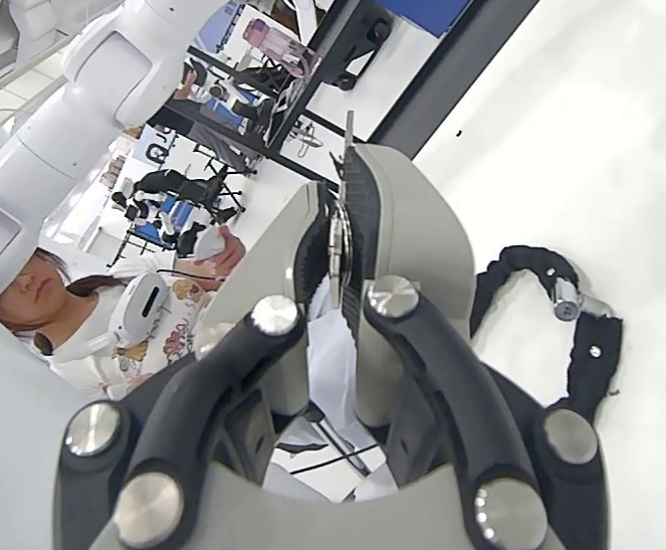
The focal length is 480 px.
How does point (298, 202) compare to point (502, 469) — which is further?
point (298, 202)

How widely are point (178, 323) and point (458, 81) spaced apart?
2.838ft

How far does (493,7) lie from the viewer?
1.14 meters

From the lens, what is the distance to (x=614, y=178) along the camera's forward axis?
0.41 m

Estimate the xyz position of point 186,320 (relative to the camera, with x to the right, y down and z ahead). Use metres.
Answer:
(-0.291, 0.087, 0.979)

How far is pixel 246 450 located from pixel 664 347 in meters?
0.35

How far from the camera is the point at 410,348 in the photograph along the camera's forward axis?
81 mm

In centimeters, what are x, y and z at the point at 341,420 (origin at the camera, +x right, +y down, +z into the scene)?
(1.0, 23.0, 81.9)

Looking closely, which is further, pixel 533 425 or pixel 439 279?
pixel 439 279

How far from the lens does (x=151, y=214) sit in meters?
4.04

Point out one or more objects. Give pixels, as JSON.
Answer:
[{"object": "chain lock", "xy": [588, 365]}, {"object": "key", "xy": [349, 141]}]

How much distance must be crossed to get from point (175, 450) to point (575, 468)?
55 mm

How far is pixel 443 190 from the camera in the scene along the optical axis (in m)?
0.65

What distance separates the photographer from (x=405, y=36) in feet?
9.24

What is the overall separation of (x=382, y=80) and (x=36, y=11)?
4076 mm

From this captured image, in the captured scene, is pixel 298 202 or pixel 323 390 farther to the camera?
pixel 323 390

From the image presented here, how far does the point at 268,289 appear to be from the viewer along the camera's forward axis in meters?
0.10

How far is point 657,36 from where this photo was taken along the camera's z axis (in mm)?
406
